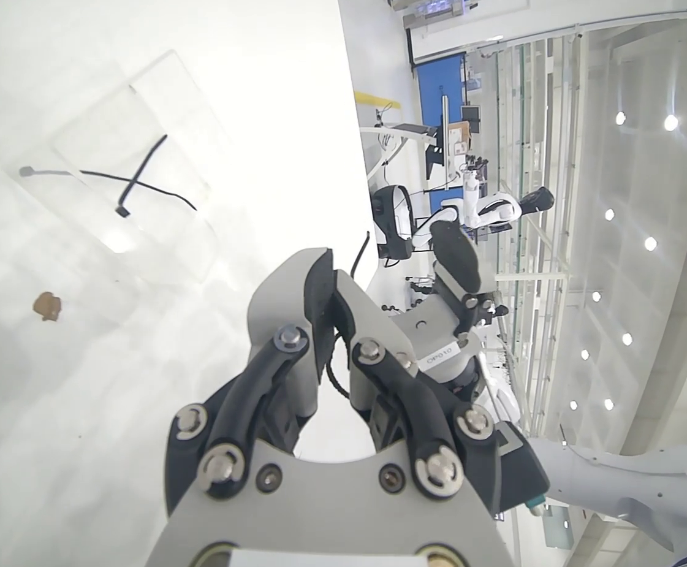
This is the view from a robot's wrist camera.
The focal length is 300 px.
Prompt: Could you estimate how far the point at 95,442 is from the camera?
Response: About 14.8 centimeters

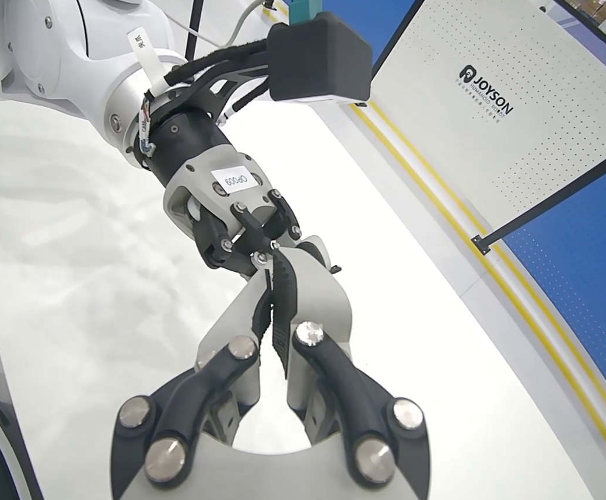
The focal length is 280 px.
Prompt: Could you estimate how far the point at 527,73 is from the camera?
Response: About 145.3 centimeters

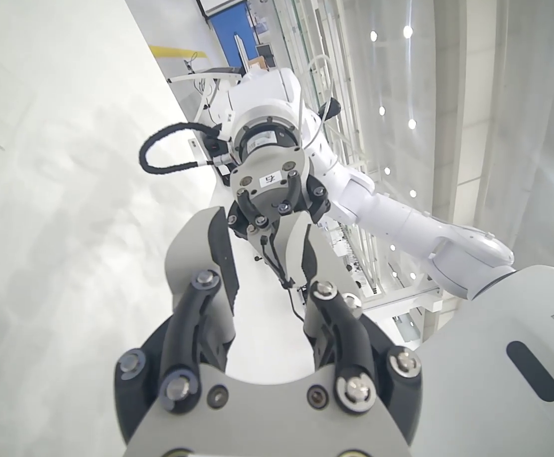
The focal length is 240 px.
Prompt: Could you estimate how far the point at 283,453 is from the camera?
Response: About 5.1 centimeters

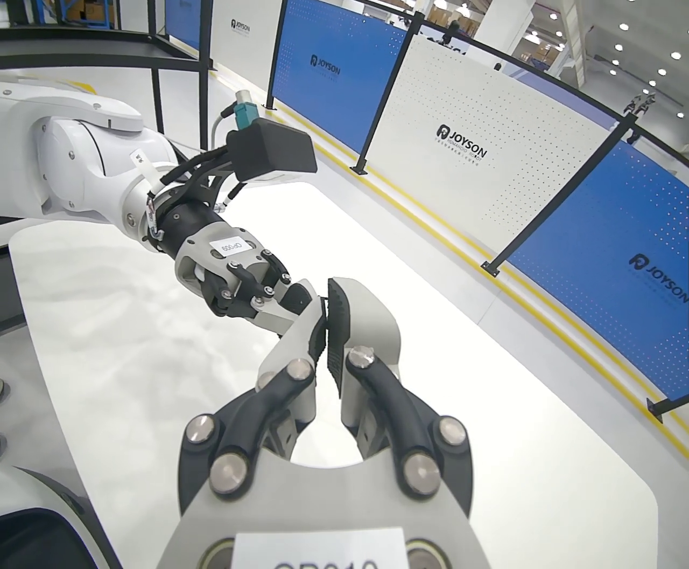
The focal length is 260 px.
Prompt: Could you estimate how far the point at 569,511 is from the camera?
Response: About 32.2 centimeters

